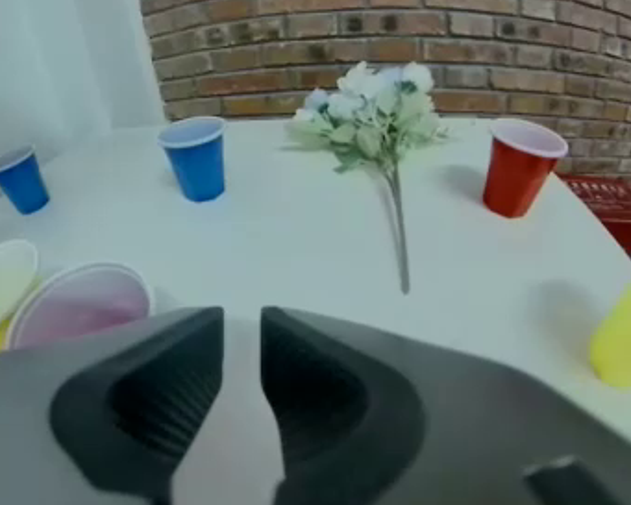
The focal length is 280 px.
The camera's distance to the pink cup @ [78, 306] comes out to 12.0 cm.
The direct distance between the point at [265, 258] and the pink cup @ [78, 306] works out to 14.1 cm.
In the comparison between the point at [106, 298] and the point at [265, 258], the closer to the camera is the point at [106, 298].
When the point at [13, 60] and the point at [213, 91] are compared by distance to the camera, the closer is the point at [13, 60].
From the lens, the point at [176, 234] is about 24.4 cm away.
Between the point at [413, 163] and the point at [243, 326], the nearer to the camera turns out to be the point at [243, 326].
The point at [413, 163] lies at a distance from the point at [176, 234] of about 28.4 cm.
